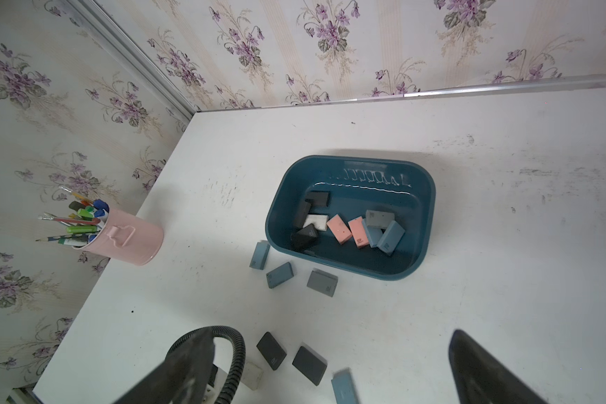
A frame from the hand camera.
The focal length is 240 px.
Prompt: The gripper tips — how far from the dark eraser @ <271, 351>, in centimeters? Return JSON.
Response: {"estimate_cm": 30.4}

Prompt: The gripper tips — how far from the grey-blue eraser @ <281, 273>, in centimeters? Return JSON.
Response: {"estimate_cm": 31.5}

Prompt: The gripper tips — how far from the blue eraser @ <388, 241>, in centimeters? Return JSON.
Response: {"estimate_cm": 27.0}

